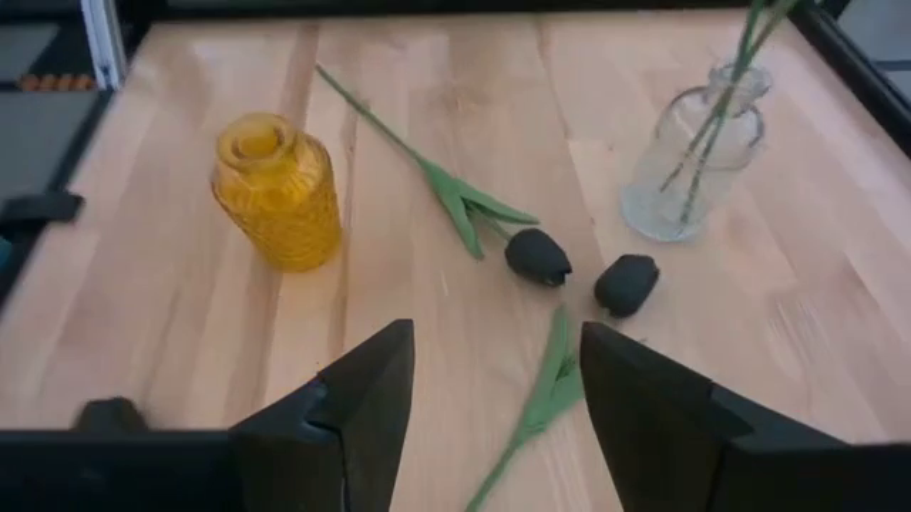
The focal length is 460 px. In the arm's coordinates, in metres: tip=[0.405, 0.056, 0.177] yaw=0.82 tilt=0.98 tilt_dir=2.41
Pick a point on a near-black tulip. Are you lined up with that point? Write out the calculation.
Near-black tulip: pixel (535, 256)
Where the gripper would land if it went straight down: (489, 479)
Gap right in the image ≈ 0.035 m
Gap up in the image ≈ 0.128 m
Image right, in the arm's axes = (cos(yaw), sin(yaw)) = (cos(0.82), sin(0.82)) = (0.682, 0.731)
Image up, in the arm's axes = (-sin(yaw), cos(yaw)) = (-0.731, 0.682)
Move = gap right × image right + gap up × image up = 0.035 × (0.682, 0.731) + 0.128 × (-0.731, 0.682) = (-0.070, 0.113) m
Target = tip + move = (0.405, 0.056) + (-0.070, 0.113) = (0.335, 0.169) m
Distance to move = √((-0.070)² + 0.113²) = 0.133 m
Lined up (within 0.02 m)? 0.133 ≥ 0.02, so no
